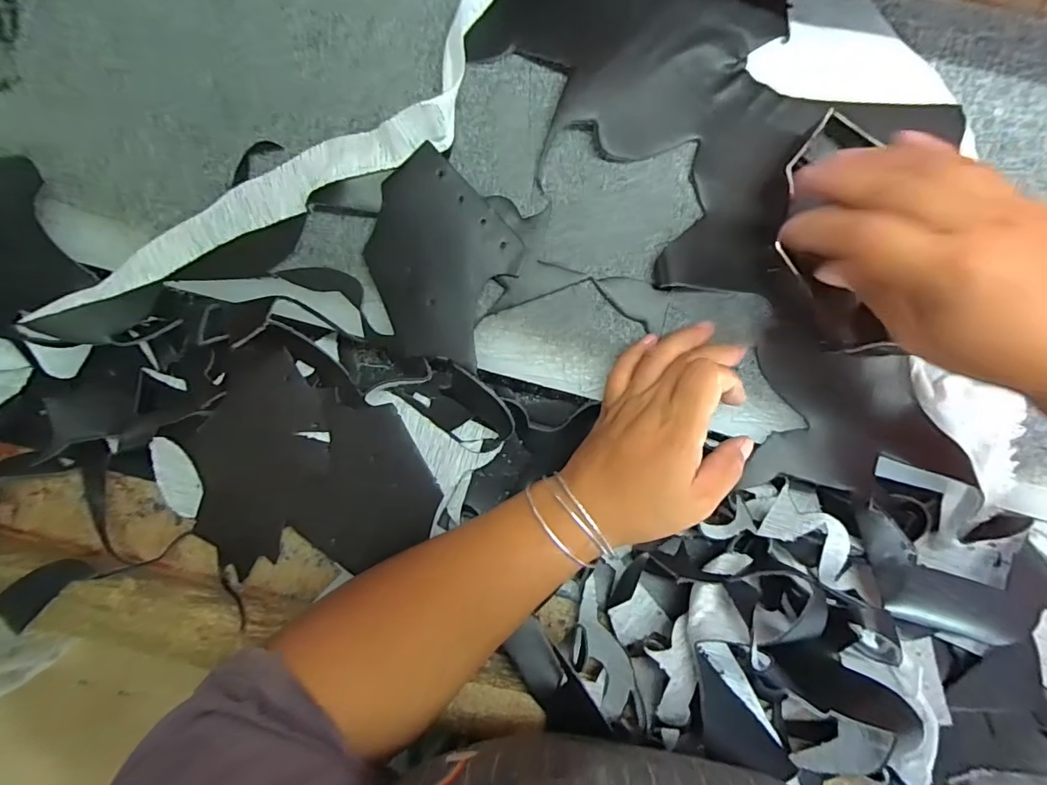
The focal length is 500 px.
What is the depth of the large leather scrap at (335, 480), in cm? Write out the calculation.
Endpoints: (272, 325), (272, 561)
Actual span: about 16.8 cm
Span in pixels = 561 - 325 = 236 px
Distance = focal length * actual span / span in pixels = 500 * 16.8 / 236 = 35.6 cm
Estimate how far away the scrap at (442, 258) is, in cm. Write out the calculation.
Endpoints: (470, 184), (401, 352)
Actual span: about 12.1 cm
Span in pixels = sqrt((470 - 401)^2 + (352 - 184)^2) = 182 px
Distance = focal length * actual span / span in pixels = 500 * 12.1 / 182 = 33.2 cm
